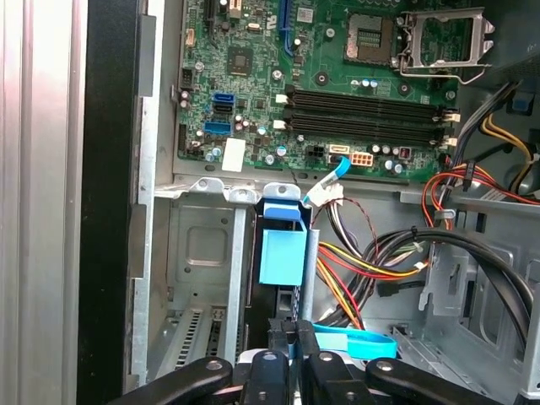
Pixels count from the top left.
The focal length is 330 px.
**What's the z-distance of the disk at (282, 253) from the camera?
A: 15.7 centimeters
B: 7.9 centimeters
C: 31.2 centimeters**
A

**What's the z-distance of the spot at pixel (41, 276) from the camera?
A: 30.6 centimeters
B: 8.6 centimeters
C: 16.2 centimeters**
A

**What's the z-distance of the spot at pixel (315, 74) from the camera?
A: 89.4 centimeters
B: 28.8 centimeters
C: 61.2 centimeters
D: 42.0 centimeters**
B

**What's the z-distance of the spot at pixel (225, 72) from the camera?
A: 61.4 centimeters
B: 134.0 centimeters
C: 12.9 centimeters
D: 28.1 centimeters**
D

